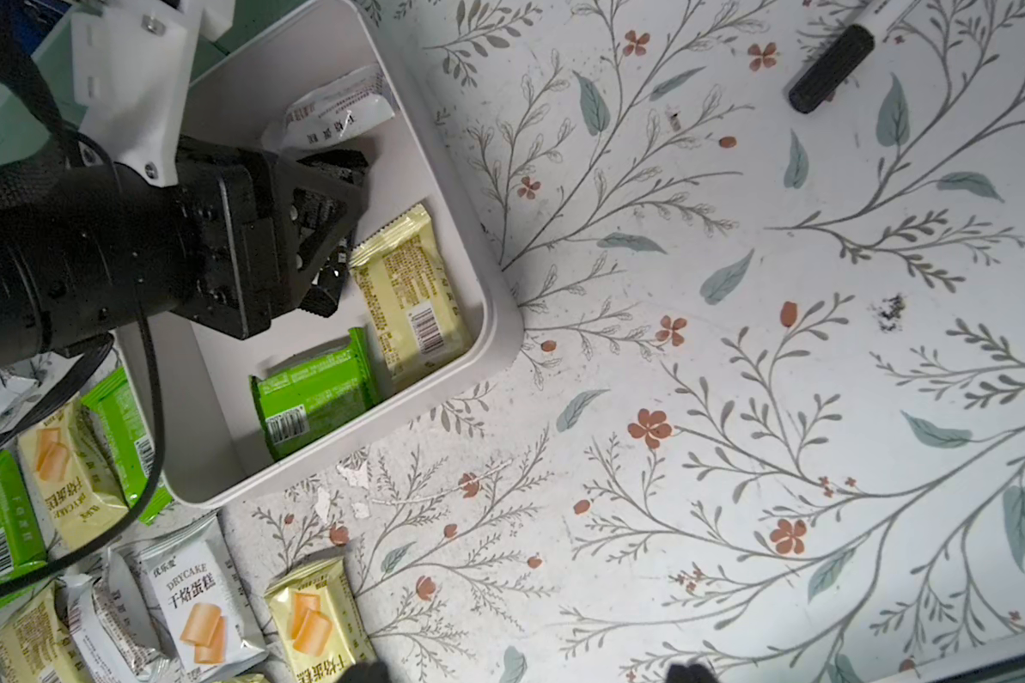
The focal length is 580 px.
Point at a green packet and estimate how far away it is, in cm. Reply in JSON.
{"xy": [311, 394], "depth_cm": 31.3}
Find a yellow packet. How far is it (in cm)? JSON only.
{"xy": [409, 296], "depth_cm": 30.4}
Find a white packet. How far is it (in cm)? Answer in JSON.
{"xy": [333, 113], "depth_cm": 30.6}
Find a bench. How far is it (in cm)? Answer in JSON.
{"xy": [804, 394], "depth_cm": 27.4}
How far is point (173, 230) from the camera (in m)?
0.235
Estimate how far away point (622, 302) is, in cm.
29.6
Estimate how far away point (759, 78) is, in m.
0.286
